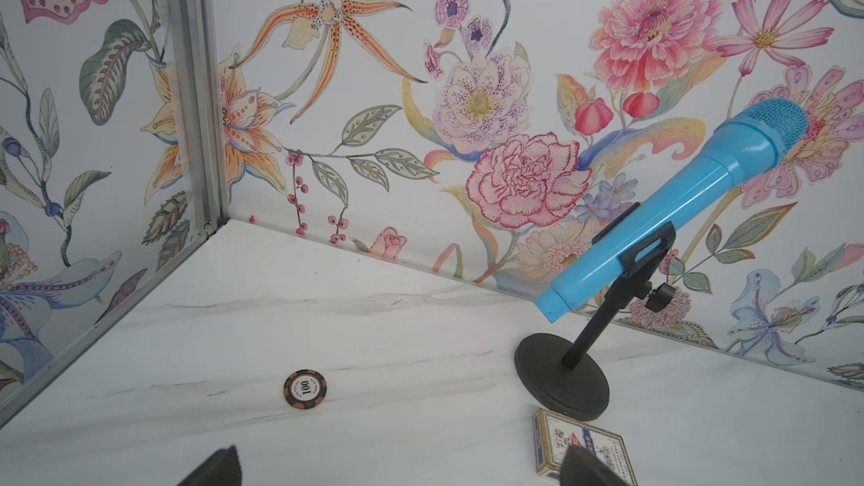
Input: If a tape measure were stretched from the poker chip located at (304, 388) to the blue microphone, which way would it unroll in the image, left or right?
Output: right
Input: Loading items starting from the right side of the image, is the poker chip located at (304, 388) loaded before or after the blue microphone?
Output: after
